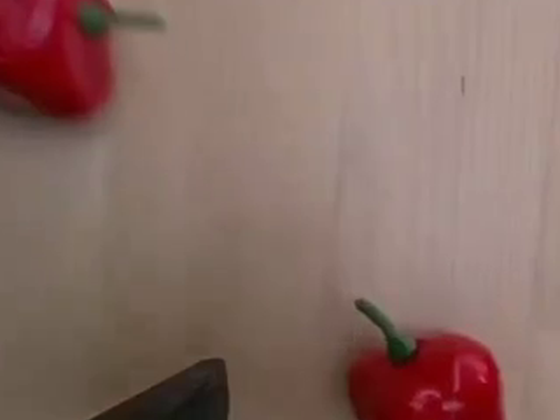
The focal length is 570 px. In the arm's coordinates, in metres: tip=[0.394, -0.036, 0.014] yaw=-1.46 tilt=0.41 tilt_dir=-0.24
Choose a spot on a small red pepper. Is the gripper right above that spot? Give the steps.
Small red pepper: at (433, 413)
Where the gripper would land: (403, 389)
Offset right in the image ≈ 0.004 m
Offset up in the image ≈ -0.003 m
Image right, in the arm's axes = (cos(yaw), sin(yaw)) = (cos(-1.46), sin(-1.46)) = (0.111, -0.994)
Image up, in the arm's axes = (-sin(yaw), cos(yaw)) = (0.994, 0.111)
Move = offset right × image right + offset up × image up = 0.004 × (0.111, -0.994) + (-0.003) × (0.994, 0.111) = (-0.003, -0.004) m
Goal = tip + move = (0.394, -0.036) + (-0.003, -0.004) = (0.391, -0.040) m
Length of the move = √((-0.003)² + (-0.004)²) = 0.005 m
Lined up (within 0.02 m)? 0.005 < 0.02, so yes
